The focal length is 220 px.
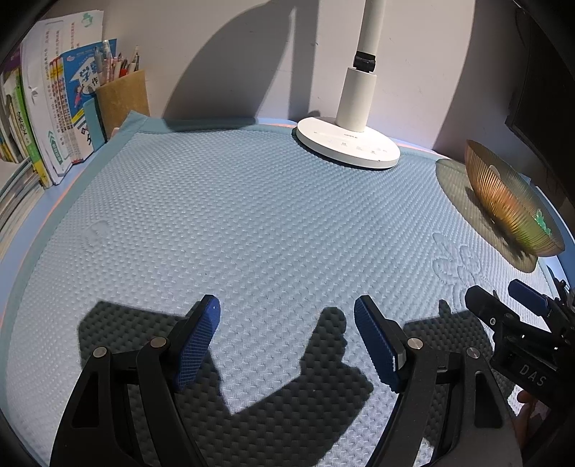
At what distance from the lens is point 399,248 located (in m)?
0.17

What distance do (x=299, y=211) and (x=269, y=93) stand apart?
0.28m

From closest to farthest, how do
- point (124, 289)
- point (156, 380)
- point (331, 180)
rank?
point (156, 380) < point (124, 289) < point (331, 180)

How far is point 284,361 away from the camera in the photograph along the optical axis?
0.11 m

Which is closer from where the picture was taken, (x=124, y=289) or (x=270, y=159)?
(x=124, y=289)

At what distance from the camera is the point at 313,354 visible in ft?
0.37

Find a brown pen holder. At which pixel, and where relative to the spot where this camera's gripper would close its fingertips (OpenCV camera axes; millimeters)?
(122, 97), offset (-265, -268, 96)

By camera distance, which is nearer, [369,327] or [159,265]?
[369,327]

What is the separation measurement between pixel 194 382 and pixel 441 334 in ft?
0.54

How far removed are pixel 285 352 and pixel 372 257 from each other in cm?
9.8

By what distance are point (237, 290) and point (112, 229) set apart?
0.13 metres

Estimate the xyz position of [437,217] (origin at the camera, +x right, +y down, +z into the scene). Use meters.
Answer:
(0.175, -0.026, 0.210)

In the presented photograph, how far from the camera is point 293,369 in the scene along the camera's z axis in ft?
0.34

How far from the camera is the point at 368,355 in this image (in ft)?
0.37

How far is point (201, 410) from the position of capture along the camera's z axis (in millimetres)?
83

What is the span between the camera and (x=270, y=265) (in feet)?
0.49

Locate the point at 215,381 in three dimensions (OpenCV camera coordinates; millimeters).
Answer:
(-38, 75, 95)

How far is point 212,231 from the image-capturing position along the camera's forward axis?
0.532ft
